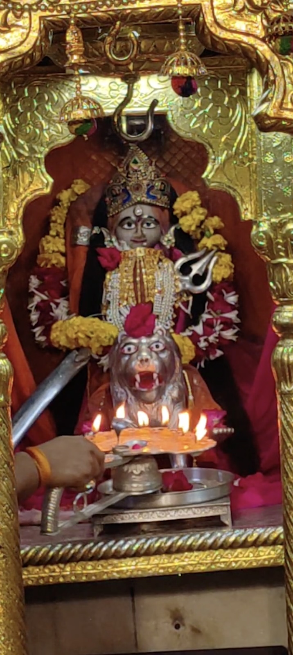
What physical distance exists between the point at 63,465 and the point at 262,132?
34.0 inches

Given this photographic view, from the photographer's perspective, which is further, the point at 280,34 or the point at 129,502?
the point at 129,502

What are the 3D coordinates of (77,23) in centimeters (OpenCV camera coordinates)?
(-14, -60, 213)

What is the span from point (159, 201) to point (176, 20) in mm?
766

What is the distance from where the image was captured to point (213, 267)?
288 cm

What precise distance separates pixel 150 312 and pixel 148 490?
0.50 m

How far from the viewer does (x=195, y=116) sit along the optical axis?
2.57 meters

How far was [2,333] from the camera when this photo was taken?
2.17m

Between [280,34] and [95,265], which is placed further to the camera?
[95,265]

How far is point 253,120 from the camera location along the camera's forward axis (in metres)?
2.30

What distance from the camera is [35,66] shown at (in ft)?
8.34

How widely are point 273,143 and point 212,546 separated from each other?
0.96m

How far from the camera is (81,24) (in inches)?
84.1

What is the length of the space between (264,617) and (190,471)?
405mm

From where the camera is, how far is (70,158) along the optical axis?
9.48 ft

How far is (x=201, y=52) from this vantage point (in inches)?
98.3

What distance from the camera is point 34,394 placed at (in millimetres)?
2805

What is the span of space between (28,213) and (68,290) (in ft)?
0.77

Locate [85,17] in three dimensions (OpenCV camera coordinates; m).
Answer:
(-0.12, -0.61, 2.12)

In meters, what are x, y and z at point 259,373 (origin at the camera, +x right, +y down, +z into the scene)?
(0.30, 0.12, 2.85)
